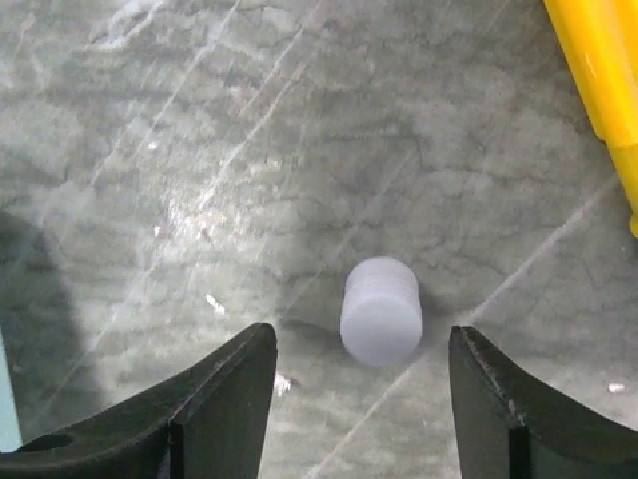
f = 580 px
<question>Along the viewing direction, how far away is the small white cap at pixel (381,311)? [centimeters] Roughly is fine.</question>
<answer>around 14 cm</answer>
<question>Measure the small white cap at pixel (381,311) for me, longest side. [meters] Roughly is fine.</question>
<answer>around 0.03 m</answer>
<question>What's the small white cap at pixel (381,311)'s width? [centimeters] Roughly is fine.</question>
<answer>around 2 cm</answer>
